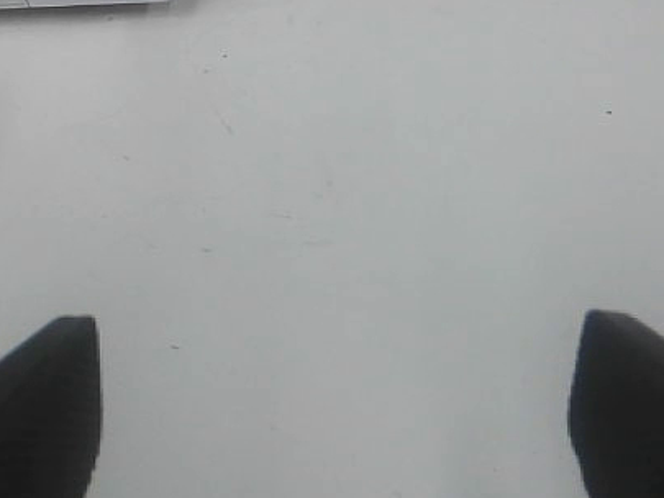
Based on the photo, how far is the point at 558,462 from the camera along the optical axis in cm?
35.5

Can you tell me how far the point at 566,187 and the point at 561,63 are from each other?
97 millimetres

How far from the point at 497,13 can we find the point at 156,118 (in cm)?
22.5

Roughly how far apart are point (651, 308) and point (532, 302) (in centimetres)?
5.5

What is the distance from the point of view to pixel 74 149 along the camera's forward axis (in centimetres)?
46.6

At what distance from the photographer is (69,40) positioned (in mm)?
518

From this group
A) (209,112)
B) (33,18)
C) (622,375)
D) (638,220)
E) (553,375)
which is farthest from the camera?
(33,18)

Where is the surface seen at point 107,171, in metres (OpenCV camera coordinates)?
(-0.125, -0.043, 0.455)

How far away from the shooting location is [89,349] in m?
0.119

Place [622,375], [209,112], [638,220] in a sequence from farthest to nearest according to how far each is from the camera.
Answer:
[209,112] > [638,220] > [622,375]

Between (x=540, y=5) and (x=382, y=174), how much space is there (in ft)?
0.568

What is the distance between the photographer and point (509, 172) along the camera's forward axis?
44.0 cm

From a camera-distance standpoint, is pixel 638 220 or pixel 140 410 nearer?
pixel 140 410

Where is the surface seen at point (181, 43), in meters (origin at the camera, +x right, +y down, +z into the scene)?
(-0.096, -0.130, 0.510)

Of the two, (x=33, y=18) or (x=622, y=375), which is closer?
(x=622, y=375)

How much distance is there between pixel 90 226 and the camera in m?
0.435

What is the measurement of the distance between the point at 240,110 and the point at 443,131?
119mm

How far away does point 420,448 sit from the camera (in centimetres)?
36.0

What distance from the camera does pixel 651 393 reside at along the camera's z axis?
0.322 feet

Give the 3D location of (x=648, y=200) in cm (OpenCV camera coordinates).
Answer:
(16.4, -2.5, 42.6)

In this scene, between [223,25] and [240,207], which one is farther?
[223,25]

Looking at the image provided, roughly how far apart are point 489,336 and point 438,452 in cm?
6.0

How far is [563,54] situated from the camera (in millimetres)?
489
